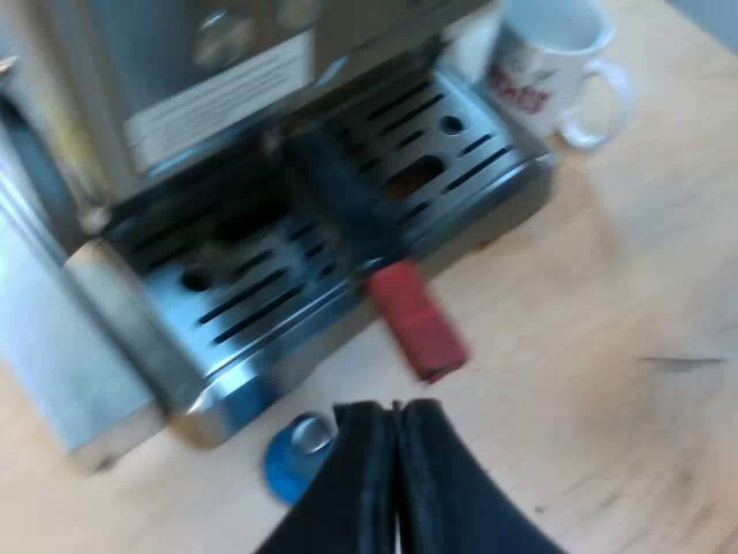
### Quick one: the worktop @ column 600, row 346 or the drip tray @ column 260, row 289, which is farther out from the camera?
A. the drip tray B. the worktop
B.

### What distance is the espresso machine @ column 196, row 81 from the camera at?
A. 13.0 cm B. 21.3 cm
B.

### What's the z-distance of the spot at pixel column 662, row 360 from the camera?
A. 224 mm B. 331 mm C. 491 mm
C.

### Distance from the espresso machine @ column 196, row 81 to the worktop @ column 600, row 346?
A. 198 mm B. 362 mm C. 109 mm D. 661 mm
B.

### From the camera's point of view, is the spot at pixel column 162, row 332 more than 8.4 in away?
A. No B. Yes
B.

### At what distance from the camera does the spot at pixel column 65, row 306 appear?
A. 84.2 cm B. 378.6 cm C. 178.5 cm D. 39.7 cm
D.

